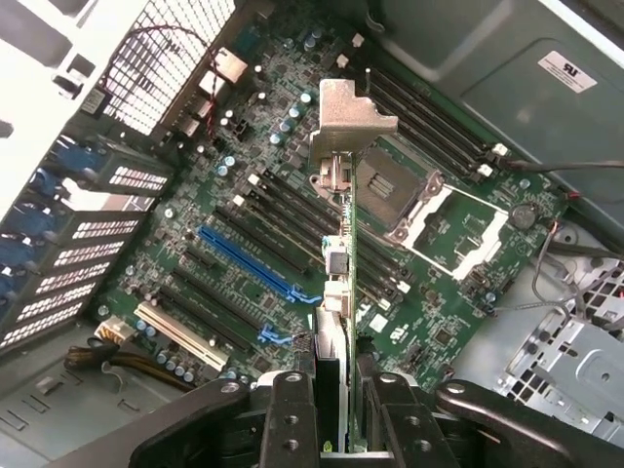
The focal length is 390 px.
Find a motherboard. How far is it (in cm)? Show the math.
Position in the image: (226, 257)
Edge pixels: (180, 148), (474, 332)
Span in pixels = sqrt((474 - 180)**2 + (332 - 148)**2) = 347 px
Actual span ~ 29.4 cm
Depth = focal length * actual span / span in pixels = 390 * 29.4 / 347 = 33.0 cm
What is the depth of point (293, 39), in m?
0.31
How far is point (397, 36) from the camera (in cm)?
29.4
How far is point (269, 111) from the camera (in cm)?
31.5
